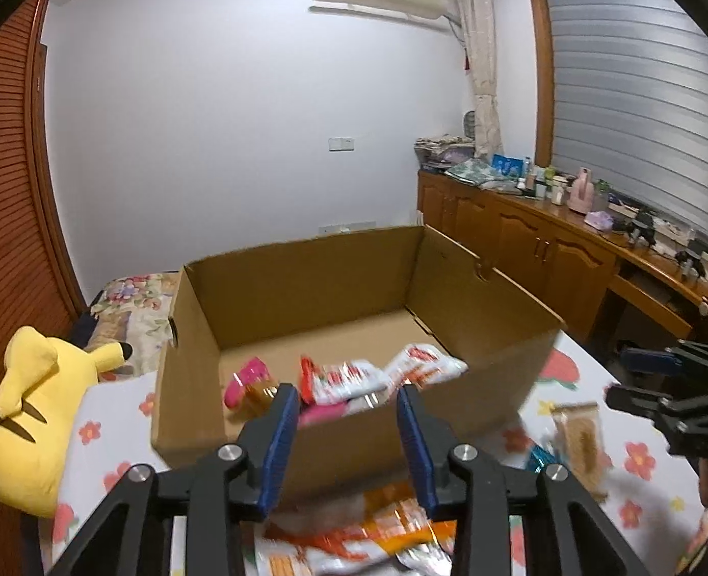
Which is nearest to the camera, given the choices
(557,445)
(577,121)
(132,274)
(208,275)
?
(557,445)

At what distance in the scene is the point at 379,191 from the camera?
218.8cm

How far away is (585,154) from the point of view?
131.4 cm

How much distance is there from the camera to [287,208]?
200.3cm

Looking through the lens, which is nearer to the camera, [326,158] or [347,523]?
[347,523]

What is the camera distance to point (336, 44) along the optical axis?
5.126ft

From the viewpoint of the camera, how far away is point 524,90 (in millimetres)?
1491

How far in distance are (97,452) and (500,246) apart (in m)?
1.790

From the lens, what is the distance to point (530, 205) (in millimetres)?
1356

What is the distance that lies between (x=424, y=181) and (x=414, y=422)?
7.490 ft

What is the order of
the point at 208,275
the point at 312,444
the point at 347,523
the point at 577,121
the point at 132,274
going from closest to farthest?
the point at 312,444 → the point at 347,523 → the point at 208,275 → the point at 577,121 → the point at 132,274

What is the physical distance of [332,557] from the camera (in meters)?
0.155

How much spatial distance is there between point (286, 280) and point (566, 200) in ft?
5.578

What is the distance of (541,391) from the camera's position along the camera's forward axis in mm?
306

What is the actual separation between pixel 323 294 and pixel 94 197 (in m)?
1.977

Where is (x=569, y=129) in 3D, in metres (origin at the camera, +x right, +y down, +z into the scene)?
(1.273, -0.967, 1.358)

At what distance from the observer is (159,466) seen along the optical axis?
0.220m

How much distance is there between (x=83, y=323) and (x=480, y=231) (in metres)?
1.976

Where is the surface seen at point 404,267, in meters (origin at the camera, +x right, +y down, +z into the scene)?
(0.068, -0.029, 0.419)

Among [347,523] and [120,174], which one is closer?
[347,523]

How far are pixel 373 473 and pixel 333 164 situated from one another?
2011 mm

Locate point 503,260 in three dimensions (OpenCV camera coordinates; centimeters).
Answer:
(82.0, -15.9, 158.4)

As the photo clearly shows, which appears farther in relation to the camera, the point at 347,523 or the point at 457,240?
the point at 457,240
